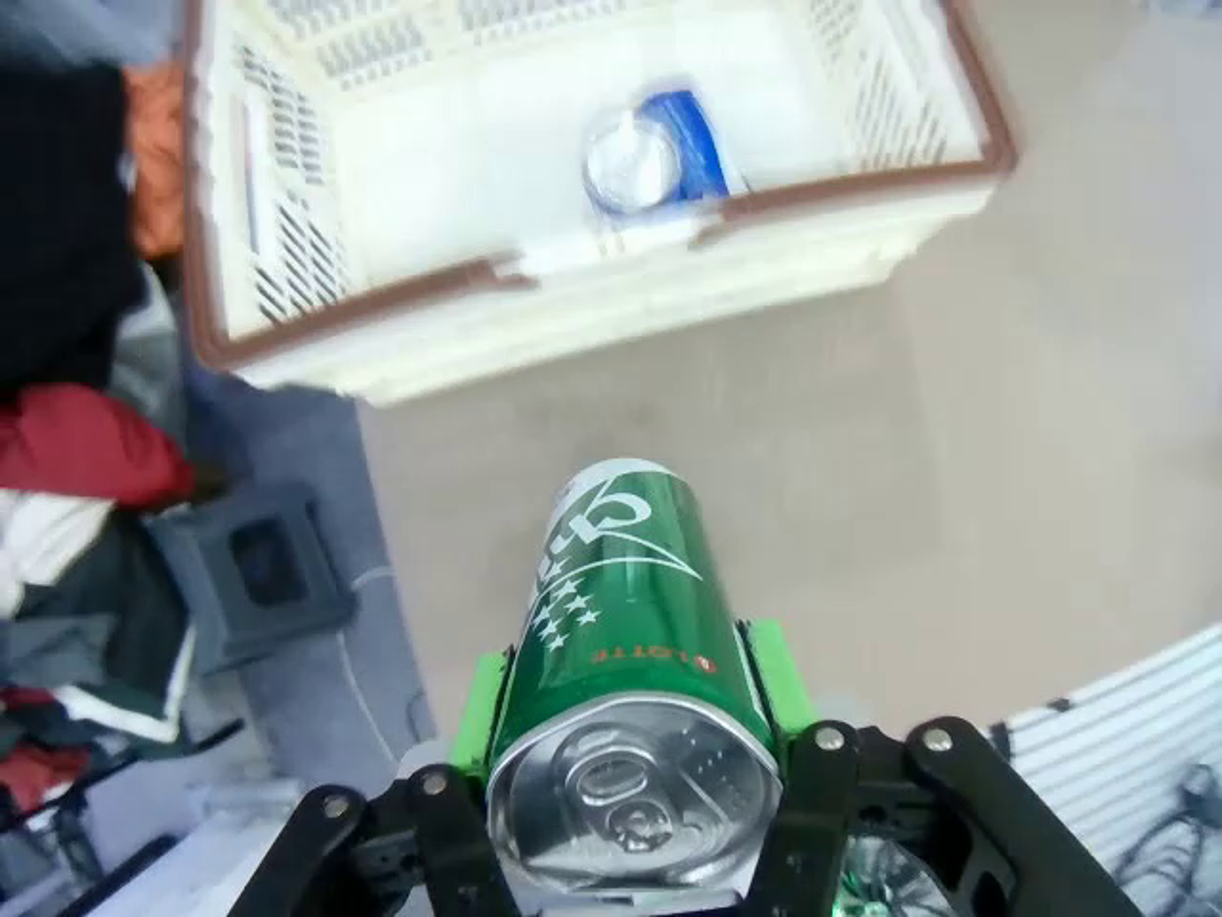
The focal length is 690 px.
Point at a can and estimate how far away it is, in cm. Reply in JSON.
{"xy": [634, 778], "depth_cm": 10.9}
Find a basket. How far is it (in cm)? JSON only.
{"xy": [401, 239], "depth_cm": 47.4}
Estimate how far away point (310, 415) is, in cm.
146.6
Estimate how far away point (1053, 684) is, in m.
0.462
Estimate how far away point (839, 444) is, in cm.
46.8
